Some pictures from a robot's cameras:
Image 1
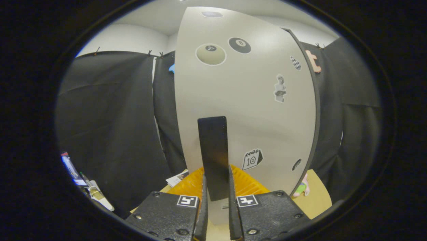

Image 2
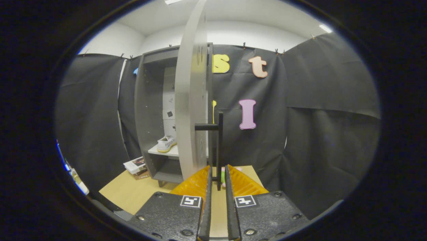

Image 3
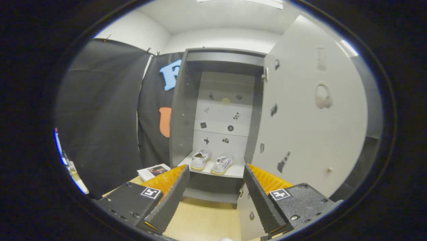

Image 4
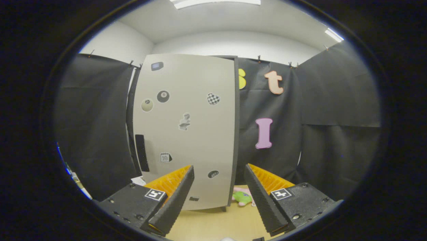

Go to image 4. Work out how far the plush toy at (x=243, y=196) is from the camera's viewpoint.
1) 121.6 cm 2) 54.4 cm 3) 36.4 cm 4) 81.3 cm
2

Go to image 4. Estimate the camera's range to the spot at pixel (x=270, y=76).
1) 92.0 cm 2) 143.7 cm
1

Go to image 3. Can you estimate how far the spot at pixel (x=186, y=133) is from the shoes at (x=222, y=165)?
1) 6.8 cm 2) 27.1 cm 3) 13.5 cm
2

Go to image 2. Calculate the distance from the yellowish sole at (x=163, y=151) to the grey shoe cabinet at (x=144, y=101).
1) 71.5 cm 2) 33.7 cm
2

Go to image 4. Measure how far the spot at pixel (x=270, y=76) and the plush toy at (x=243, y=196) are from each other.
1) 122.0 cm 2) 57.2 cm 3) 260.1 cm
1

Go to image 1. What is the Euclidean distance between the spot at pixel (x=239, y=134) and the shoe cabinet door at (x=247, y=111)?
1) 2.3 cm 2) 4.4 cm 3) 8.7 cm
2

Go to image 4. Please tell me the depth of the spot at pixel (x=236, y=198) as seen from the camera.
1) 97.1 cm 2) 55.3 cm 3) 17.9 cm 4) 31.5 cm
2

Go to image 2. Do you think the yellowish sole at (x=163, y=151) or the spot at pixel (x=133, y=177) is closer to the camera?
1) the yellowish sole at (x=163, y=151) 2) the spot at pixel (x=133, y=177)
1

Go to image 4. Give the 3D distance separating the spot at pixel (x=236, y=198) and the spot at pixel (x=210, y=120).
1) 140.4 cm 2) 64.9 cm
2

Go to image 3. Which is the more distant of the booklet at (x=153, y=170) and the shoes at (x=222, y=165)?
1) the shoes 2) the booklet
2

